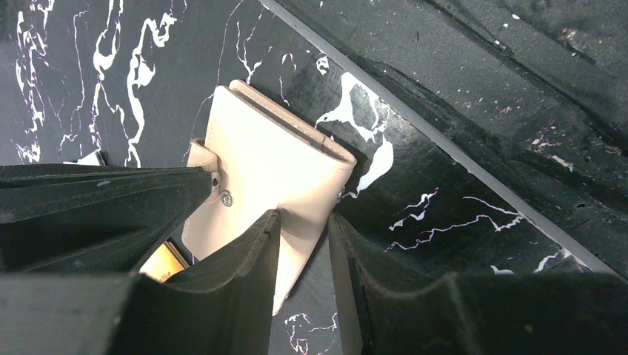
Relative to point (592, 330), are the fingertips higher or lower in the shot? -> Higher
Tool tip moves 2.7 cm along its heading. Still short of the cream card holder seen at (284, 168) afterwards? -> No
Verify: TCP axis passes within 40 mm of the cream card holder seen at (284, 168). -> Yes
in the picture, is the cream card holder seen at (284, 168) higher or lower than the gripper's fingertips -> Higher
